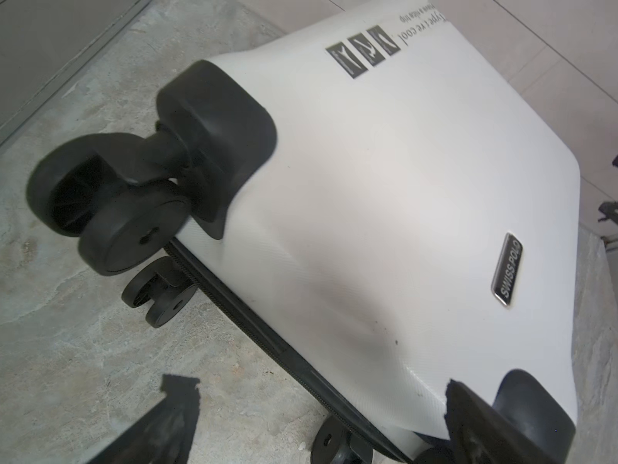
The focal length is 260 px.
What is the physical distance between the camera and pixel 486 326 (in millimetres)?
142

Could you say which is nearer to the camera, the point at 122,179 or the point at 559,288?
the point at 122,179

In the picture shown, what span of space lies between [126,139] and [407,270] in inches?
6.01

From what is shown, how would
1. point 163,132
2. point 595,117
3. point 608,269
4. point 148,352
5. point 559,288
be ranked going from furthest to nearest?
1. point 608,269
2. point 595,117
3. point 148,352
4. point 559,288
5. point 163,132

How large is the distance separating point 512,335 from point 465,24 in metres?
0.499

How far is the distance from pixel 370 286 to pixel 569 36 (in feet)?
1.861

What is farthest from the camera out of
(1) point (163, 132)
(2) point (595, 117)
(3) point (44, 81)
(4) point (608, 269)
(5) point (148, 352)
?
(4) point (608, 269)

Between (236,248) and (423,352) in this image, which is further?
(236,248)

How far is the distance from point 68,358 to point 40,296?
0.064 meters

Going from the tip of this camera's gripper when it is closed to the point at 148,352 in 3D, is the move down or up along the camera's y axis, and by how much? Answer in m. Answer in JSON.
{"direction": "down", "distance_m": 0.063}

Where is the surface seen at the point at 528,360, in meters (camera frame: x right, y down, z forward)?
(0.133, 0.073, 0.146)

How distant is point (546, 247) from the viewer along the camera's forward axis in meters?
0.196

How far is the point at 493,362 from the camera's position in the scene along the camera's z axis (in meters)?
0.135

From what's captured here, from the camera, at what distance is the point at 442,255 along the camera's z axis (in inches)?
5.82

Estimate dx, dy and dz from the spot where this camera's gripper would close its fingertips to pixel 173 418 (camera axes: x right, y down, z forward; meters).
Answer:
(-0.043, -0.005, -0.017)

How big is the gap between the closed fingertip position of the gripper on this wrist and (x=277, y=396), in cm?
24.0

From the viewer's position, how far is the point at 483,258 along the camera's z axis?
0.161 meters

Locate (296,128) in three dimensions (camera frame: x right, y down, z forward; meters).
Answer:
(-0.006, -0.052, 0.144)

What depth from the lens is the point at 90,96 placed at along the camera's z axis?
35.3 cm

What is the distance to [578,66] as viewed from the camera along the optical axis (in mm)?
427

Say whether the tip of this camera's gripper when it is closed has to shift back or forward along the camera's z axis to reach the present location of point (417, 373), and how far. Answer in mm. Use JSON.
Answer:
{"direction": "forward", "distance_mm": 28}

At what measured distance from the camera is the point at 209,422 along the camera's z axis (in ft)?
0.878

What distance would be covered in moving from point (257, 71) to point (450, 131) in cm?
14.7

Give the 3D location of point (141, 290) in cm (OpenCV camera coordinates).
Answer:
(-15.9, 5.3, 25.4)

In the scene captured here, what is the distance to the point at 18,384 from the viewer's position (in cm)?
23.9

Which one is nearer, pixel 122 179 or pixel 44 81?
pixel 122 179

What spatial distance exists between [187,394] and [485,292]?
16.3 cm
